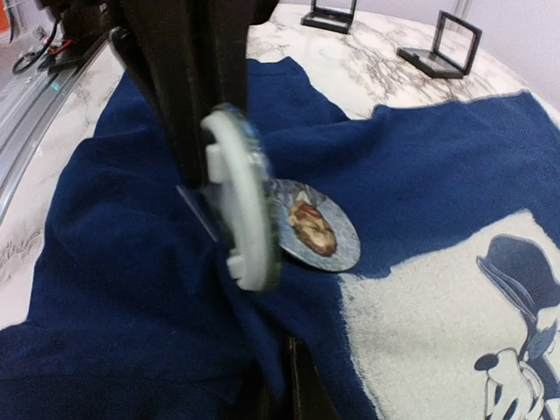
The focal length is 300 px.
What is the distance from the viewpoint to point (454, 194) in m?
0.165

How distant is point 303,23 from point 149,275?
404mm

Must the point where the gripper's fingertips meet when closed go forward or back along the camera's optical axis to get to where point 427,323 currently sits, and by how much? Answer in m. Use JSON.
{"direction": "forward", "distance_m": 0.020}

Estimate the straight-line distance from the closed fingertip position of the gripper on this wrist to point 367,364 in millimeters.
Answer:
38

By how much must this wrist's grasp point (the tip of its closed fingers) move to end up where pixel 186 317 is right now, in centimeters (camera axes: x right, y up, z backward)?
(-3.1, 1.4, -0.4)

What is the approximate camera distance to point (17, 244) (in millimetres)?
124

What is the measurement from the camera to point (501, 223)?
0.156m

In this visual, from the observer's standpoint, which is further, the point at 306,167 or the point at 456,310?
the point at 306,167

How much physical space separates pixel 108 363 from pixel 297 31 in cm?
40.0

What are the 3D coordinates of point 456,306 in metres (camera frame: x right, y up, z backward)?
(0.087, -0.047, -0.120)

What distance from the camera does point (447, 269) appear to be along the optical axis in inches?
5.21

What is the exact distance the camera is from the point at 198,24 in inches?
2.40

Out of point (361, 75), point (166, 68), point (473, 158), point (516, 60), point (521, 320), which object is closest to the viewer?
point (166, 68)

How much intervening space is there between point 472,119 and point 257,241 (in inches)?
10.99

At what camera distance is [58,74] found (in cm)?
25.5

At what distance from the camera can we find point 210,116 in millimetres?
61

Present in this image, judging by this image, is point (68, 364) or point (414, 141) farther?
point (414, 141)

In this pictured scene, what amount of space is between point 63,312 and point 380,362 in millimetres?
126

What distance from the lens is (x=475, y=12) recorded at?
1.633ft

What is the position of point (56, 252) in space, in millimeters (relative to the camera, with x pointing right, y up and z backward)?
(-89, -18, -102)

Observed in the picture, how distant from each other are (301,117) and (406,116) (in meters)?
0.092

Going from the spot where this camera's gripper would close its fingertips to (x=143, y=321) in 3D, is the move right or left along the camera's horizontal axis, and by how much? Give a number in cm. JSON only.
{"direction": "left", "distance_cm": 4.7}

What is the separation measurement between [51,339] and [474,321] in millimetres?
182

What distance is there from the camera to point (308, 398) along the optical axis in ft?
0.202

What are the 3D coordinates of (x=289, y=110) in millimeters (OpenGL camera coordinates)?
(12, 69, -206)

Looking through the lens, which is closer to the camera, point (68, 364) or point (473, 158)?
point (68, 364)

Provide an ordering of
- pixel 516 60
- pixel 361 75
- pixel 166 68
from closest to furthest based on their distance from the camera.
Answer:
pixel 166 68 < pixel 361 75 < pixel 516 60
